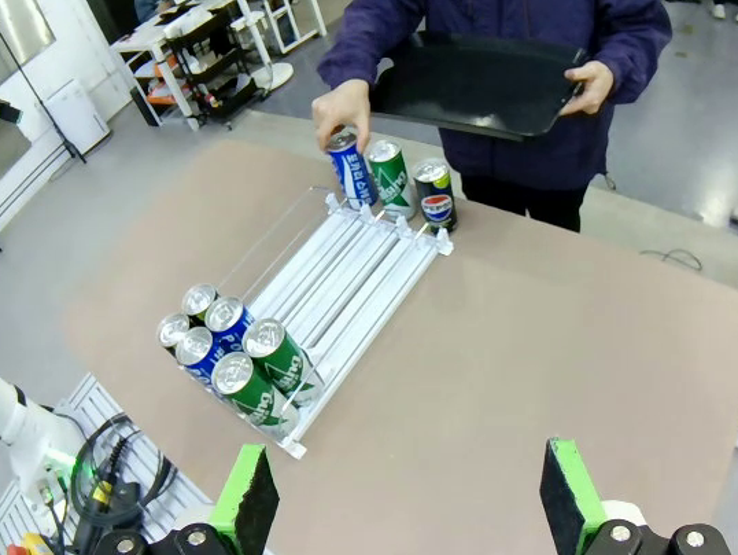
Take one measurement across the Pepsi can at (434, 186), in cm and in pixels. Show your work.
Physical size ≈ 10.4 cm
Opposite edges: (429, 160), (442, 227)
Apparent size = √((442 - 429)² + (227 - 160)²) = 68 px
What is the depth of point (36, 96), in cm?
285.9
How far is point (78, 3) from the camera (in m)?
2.803
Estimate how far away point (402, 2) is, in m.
0.742
